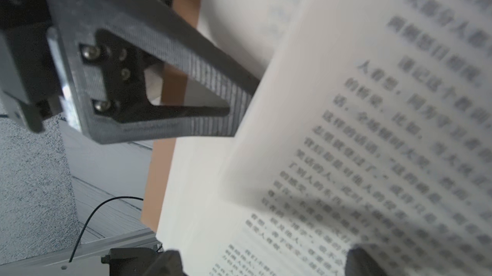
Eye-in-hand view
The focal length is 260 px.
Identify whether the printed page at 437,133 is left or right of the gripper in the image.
right
